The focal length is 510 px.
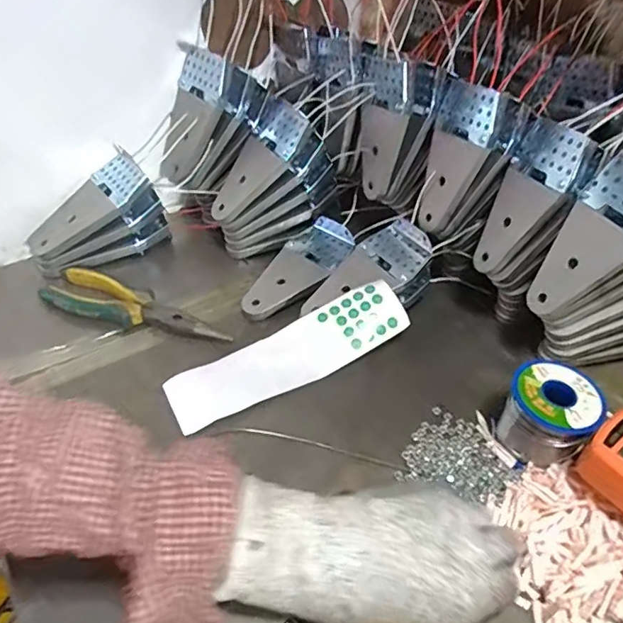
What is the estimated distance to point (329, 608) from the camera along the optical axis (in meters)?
0.257

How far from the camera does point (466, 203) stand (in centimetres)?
48.2

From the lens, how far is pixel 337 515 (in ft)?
0.894

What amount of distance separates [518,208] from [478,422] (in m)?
0.189

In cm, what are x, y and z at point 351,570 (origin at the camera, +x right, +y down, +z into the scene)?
(2.0, 13.3, 25.9)

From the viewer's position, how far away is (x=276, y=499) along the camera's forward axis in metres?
0.270

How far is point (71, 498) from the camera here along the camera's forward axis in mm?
240

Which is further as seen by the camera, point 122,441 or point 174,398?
point 174,398

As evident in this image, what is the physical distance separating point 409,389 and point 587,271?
0.174 meters

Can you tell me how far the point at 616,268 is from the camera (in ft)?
1.287

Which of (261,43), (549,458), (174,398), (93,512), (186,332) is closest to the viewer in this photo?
(93,512)

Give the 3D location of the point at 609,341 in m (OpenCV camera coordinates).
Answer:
(0.271, 0.027, 0.460)

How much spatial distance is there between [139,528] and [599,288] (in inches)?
14.92

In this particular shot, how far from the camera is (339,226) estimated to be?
1.814 ft

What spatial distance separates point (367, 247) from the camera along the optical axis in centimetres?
51.5

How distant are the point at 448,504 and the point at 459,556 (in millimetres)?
32

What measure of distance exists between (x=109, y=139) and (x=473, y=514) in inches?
20.78

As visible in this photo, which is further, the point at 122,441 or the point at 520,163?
the point at 520,163

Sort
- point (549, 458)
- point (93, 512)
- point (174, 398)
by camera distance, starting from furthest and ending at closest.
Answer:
point (174, 398) > point (549, 458) > point (93, 512)

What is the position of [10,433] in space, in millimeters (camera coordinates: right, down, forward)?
(-141, 57, 237)

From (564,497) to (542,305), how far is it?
15.4 centimetres

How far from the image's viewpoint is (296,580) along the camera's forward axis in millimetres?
255

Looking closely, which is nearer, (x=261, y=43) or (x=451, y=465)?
(x=451, y=465)
